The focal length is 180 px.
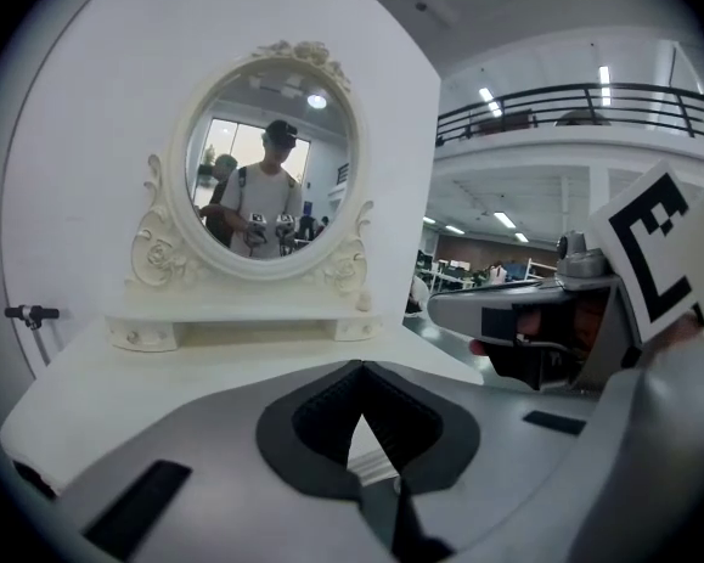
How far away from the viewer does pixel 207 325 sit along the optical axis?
1.372ft

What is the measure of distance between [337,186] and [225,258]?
370 mm

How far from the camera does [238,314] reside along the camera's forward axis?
1.177ft

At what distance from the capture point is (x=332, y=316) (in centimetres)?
45.8

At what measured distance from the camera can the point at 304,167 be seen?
458 millimetres

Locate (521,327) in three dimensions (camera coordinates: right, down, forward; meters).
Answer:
(0.097, 0.028, 0.081)

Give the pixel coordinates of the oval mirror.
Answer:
(265, 157)

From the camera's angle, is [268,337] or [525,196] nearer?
[268,337]

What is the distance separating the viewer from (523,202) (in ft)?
9.12

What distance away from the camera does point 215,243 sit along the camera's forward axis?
388mm

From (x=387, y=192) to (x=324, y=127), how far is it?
29.7 cm

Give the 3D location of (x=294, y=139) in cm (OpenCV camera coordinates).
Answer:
(-16.3, -39.2, 41.8)

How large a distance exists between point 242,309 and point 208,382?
0.550 feet

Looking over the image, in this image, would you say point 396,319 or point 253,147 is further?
point 396,319

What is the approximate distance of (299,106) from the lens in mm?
383

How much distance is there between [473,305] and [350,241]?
18.94 inches

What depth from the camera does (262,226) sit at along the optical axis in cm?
45.3

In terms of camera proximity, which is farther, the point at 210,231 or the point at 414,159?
the point at 414,159
